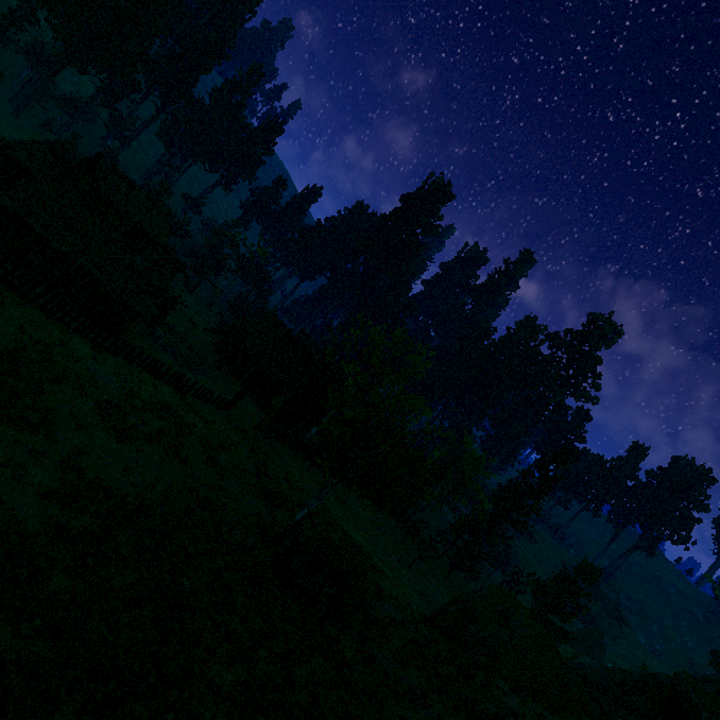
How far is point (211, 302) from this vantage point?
74.8 metres

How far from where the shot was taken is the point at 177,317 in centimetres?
5570

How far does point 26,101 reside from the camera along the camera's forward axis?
6342 centimetres

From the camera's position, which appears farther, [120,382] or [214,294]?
[214,294]

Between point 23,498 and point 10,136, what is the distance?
63435 millimetres

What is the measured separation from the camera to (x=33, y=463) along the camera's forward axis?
1727cm

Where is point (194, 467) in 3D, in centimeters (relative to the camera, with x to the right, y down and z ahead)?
(-904, 586, 2561)

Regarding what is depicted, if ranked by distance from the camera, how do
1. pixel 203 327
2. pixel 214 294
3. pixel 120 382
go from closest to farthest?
pixel 120 382, pixel 203 327, pixel 214 294

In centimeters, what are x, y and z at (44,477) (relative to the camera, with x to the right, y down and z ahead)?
(-1140, 424, 1692)

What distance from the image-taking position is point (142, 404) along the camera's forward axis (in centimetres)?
2730

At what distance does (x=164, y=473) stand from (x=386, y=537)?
3281 cm

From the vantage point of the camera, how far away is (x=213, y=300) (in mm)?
74697

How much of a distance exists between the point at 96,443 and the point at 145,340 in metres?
24.8

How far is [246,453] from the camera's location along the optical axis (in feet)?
112

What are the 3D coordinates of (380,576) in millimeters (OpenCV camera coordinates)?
(1549, 15892, 35037)

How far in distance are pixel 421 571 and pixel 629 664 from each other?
169 ft

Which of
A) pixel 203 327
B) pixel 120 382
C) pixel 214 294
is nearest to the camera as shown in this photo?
pixel 120 382

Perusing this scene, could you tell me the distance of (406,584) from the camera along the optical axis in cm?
3839

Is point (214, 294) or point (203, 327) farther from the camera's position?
point (214, 294)

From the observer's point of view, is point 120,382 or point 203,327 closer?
point 120,382

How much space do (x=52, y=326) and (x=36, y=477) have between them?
1279 cm

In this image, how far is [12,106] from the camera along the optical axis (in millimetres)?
66298

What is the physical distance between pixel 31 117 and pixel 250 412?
63700mm
